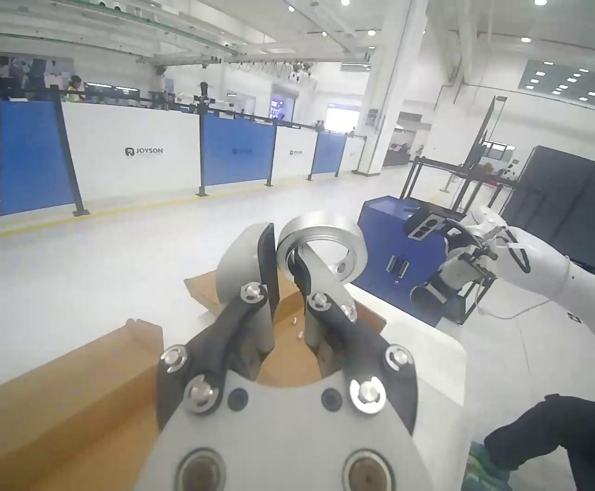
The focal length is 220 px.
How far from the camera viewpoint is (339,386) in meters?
0.06

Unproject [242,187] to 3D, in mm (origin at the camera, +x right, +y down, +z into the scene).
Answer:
(-877, -1100, 4200)

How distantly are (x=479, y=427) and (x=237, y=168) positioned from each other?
4019 millimetres

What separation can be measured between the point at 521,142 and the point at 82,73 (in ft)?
31.39

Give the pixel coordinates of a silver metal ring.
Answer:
(320,246)

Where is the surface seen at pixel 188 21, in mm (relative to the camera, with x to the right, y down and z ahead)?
(-2403, -5343, 4908)

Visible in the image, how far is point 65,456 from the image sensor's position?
0.27 metres

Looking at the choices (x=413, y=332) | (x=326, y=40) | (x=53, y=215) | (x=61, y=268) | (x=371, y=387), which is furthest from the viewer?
(x=326, y=40)

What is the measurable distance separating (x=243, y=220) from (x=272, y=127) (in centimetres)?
198.1

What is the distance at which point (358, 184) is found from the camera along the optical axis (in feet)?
18.91

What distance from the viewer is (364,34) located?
5.41 m

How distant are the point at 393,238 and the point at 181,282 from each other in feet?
5.14

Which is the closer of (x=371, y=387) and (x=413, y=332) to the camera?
(x=371, y=387)

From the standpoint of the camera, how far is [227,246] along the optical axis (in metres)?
2.34

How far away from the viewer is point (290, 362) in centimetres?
48.4

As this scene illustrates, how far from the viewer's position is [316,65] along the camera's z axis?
6.42 metres

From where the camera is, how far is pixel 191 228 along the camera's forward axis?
2.56 metres

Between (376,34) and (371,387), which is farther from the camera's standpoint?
(376,34)
